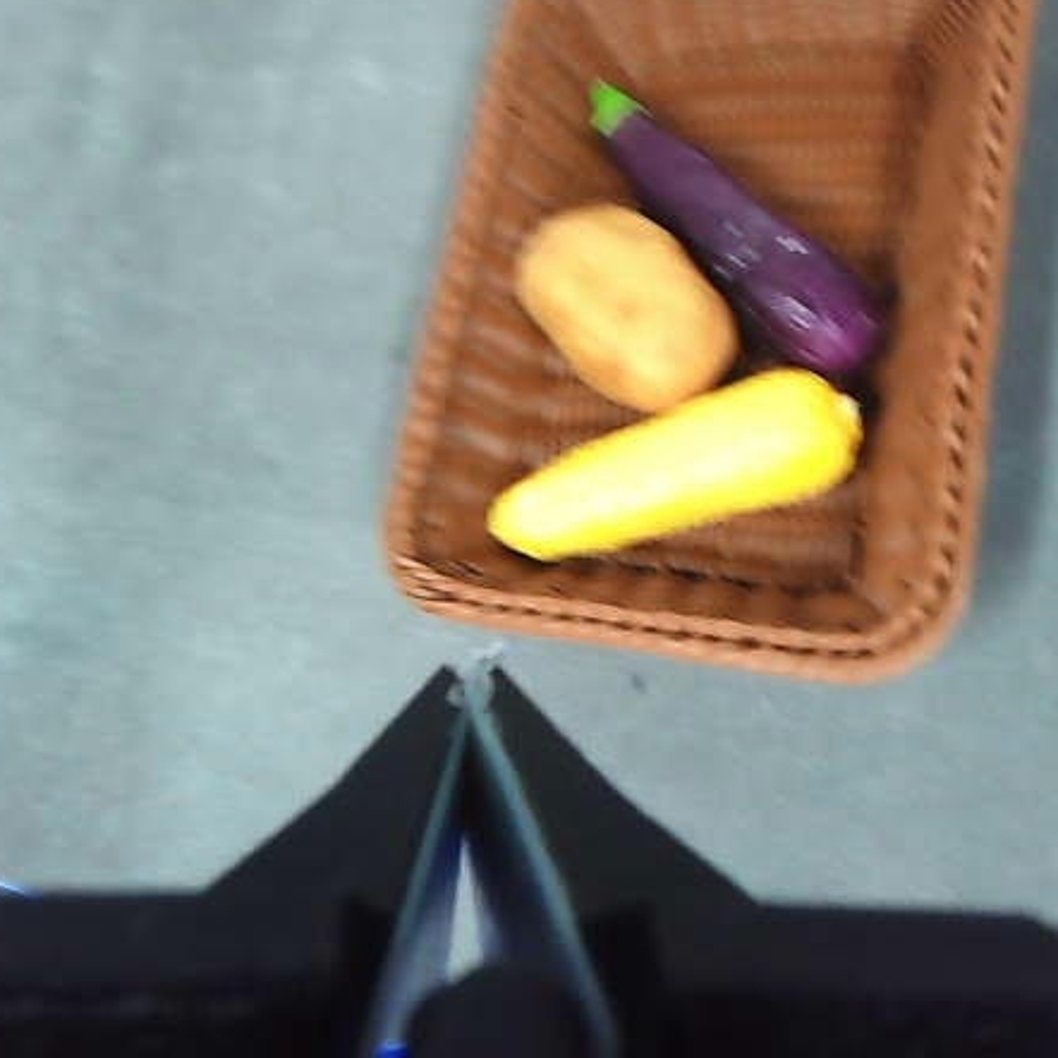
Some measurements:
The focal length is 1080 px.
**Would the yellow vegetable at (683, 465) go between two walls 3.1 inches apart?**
Yes.

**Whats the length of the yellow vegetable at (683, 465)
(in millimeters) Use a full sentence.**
From one end to the other, the yellow vegetable at (683, 465) is roughly 137 millimeters.

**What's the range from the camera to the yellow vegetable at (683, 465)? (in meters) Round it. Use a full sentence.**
The depth of the yellow vegetable at (683, 465) is 0.37 meters.

